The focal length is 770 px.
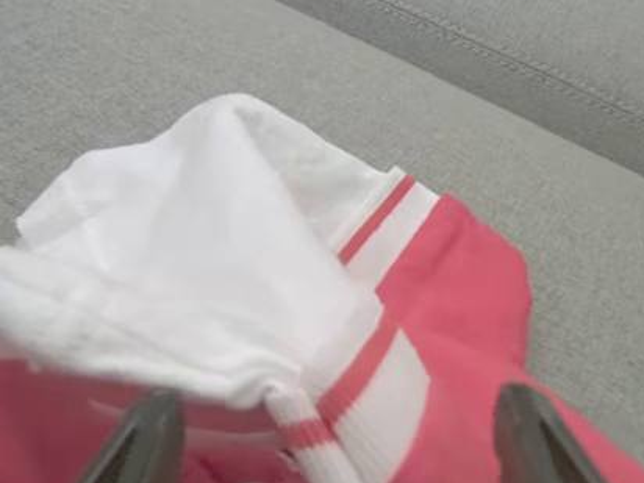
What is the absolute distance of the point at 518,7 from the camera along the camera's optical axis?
535mm

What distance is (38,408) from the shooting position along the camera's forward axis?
0.115 metres

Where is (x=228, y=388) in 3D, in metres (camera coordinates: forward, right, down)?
(0.110, -0.014, 0.021)

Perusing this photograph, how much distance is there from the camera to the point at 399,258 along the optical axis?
0.213 meters

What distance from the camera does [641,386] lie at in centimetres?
22.0

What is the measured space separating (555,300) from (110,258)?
13.8 centimetres

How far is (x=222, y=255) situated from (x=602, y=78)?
419mm

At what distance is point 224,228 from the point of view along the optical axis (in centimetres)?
15.8

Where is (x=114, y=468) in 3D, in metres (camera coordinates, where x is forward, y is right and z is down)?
(0.090, -0.025, 0.027)

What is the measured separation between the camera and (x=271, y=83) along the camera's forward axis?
1.028ft

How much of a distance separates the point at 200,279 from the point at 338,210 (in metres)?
0.076

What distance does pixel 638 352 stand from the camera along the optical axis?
233mm

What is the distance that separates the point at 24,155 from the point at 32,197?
0.020 metres

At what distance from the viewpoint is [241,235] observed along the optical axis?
152 mm

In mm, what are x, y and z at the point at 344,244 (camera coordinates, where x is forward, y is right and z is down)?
(212, 6, 1)

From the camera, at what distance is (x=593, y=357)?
8.85 inches

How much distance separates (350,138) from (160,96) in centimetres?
7.0
